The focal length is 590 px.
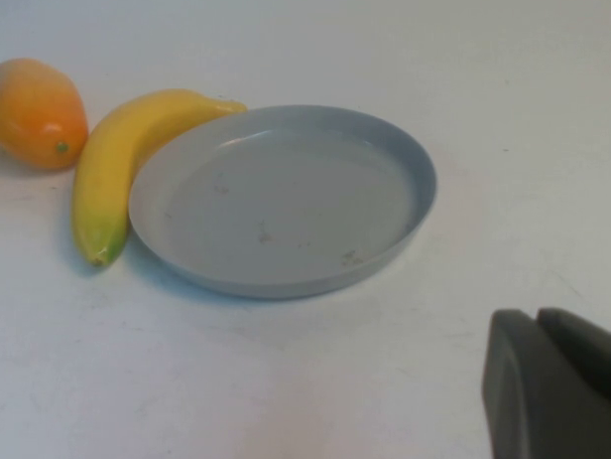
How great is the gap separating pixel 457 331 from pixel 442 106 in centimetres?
22.7

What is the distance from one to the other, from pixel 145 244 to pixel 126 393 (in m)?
0.09

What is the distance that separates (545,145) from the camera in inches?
16.34

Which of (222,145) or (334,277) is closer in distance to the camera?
(334,277)

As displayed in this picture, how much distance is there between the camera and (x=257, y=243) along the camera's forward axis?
1.118ft

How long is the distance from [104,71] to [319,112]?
22.2 centimetres

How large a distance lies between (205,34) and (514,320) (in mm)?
543

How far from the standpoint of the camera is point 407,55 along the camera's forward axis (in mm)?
539

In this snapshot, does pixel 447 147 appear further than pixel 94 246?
Yes

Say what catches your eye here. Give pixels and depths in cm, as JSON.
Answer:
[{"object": "grey-blue plate", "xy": [407, 172], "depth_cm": 38.1}]

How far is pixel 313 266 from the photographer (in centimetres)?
32.4

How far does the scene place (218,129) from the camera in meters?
0.42

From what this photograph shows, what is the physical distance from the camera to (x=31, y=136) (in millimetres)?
387

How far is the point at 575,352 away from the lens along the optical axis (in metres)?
0.10

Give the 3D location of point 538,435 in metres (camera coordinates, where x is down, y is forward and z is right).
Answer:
(0.025, 0.072, 0.028)

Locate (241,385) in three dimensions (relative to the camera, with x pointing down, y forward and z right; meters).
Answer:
(0.071, 0.268, -0.029)

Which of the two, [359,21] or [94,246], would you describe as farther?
[359,21]

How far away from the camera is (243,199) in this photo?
37.4cm
